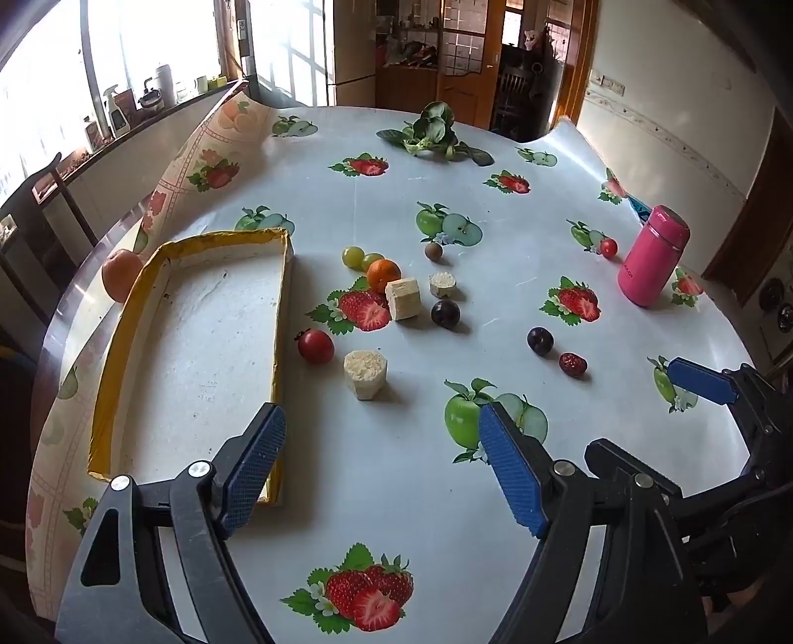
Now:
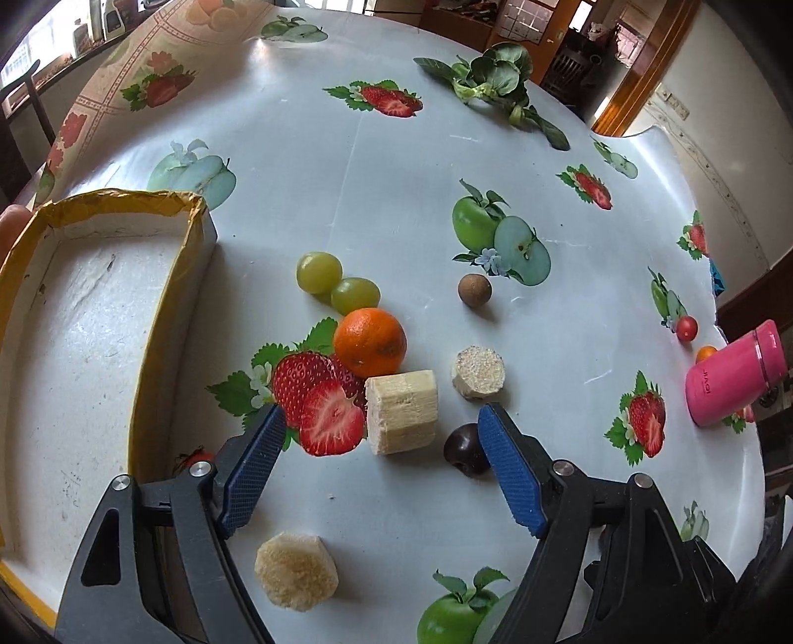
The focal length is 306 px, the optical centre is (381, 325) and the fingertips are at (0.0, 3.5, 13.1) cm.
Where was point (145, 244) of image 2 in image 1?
[248, 261]
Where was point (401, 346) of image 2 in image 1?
[398, 271]
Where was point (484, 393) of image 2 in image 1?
[445, 288]
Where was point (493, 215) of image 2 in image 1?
[440, 215]
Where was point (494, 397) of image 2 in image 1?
[455, 295]
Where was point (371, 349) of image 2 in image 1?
[384, 272]
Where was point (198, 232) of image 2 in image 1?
[289, 245]
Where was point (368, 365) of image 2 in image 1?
[385, 281]
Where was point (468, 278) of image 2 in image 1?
[428, 246]
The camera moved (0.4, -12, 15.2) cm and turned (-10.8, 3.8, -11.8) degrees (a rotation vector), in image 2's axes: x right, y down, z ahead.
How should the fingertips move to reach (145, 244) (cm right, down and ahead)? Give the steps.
In image 1: (248, 261)
Lens distortion: too large to triangulate
Estimated depth ≈ 16.3 cm
Right of the camera ≈ -16.6 cm
Down from the camera ≈ -5.7 cm
Offset = (right, down, depth) − fingertips = (-16.6, -5.7, 16.3) − (0.0, 3.5, 13.1) = (-16.6, -9.2, 3.2) cm
Is that point where the fingertips would close? no
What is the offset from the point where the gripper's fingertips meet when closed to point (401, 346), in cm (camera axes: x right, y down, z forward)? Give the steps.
In image 1: (398, 271)
Lens distortion: small
With the camera's turn undone = (398, 271) rotated by (10.8, -3.8, 11.8) degrees = (395, 212)
Shift in y = 212 − 346 = -134 px
Pixels from centre = 212 − 325 = -113 px
Depth = (focal length × move down − pixels from centre × move ahead) ÷ shift = (306 × (-12) − (-113) × 15.2) ÷ (-134) = (-3672 − (-1717.6)) ÷ (-134) = -1954.4 ÷ (-134) = 14.6 cm
Right of the camera = (x − centre x) × depth ÷ focal length = (401 − 381) × 14.6 ÷ 306 = 1.0 cm
Down from the camera = (y − centre y) × depth ÷ focal length = (346 − 325) × 14.6 ÷ 306 = 1.0 cm
Offset = (right, down, depth) − fingertips = (1.0, 1.0, 14.6) − (0.0, 3.5, 13.1) = (1.0, -2.5, 1.5) cm
Is that point where the fingertips would close? no
